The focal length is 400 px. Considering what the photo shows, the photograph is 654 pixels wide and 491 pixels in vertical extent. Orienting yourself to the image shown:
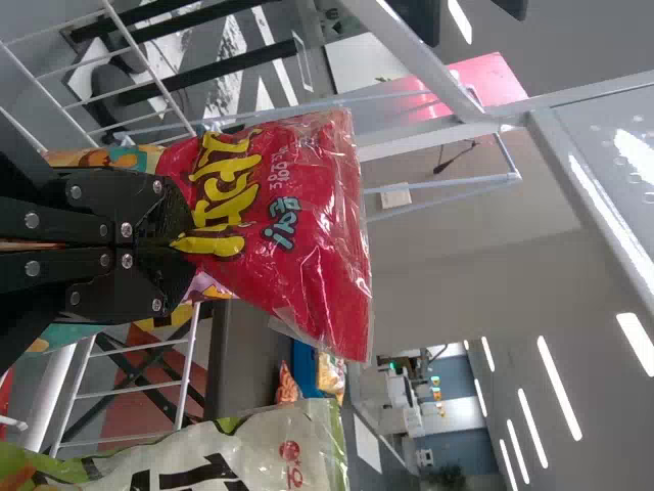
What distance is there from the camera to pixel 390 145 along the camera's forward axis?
1.001 feet

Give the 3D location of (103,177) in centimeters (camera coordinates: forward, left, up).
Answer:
(11.6, 6.6, 1.9)

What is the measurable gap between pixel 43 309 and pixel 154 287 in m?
0.033

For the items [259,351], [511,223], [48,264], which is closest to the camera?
[48,264]

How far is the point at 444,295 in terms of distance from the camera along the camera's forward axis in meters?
1.592

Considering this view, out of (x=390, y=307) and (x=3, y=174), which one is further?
(x=390, y=307)

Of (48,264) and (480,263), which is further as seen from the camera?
(480,263)

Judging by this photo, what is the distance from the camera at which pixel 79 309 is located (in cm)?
11.1

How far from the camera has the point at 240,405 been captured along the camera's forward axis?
86.1 centimetres

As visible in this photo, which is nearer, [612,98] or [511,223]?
[612,98]

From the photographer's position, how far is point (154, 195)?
5.32 inches

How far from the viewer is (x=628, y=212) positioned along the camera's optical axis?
22.3 cm

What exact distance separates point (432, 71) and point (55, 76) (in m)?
1.800

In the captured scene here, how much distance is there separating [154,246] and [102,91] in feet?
6.560

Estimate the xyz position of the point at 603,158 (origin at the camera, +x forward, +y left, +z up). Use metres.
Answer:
(0.248, -0.169, 0.053)

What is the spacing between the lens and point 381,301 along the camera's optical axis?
161.8 centimetres

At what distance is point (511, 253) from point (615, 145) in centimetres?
129.0

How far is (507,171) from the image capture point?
1.485 meters

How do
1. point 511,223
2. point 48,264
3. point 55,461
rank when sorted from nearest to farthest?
point 48,264, point 55,461, point 511,223

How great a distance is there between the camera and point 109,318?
0.391 ft

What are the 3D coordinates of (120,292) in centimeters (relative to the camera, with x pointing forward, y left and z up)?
(12.1, 6.4, -1.5)

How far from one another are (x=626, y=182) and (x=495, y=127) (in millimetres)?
95

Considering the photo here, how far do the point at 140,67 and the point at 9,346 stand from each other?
93.91 inches
